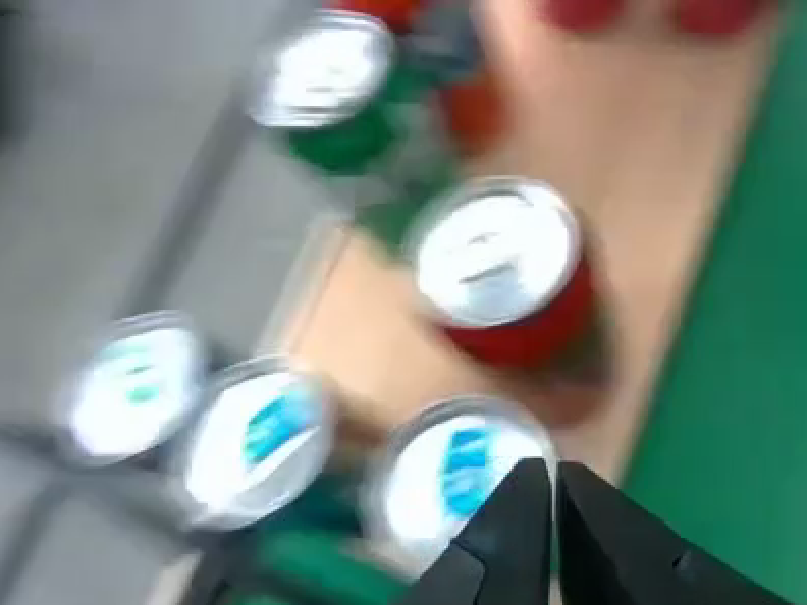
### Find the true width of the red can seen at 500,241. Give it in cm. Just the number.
5.5

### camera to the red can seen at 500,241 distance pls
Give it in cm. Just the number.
21.4

